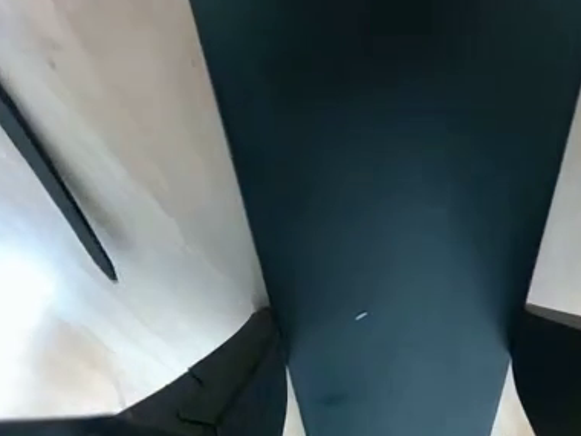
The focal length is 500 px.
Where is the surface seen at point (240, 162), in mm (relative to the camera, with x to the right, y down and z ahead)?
(-8, -9, 80)

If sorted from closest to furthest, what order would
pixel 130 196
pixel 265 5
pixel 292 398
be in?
pixel 265 5, pixel 130 196, pixel 292 398

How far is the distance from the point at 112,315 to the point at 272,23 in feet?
0.233

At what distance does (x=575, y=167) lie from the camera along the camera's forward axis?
0.257 ft

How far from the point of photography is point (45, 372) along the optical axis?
0.122 meters

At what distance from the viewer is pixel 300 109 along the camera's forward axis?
0.237 ft

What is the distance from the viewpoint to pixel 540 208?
0.082m

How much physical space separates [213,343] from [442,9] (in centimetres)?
8.3

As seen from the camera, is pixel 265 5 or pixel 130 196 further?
pixel 130 196

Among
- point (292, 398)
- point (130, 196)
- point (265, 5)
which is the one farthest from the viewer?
point (292, 398)

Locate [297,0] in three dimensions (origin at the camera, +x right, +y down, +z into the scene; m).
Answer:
(0.001, -0.027, 0.063)

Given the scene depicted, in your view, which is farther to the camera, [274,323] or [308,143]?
[274,323]

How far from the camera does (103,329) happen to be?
0.363 ft

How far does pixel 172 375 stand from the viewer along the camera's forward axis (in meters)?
0.122

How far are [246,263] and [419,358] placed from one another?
4.3 cm

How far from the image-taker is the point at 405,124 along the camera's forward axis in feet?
0.238

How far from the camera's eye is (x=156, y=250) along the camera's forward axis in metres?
0.095

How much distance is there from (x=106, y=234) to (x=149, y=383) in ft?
0.159

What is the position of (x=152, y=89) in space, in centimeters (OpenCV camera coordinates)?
(-1.9, -1.8, 7.4)

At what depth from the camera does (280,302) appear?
0.097 meters

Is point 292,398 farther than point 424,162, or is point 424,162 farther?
point 292,398
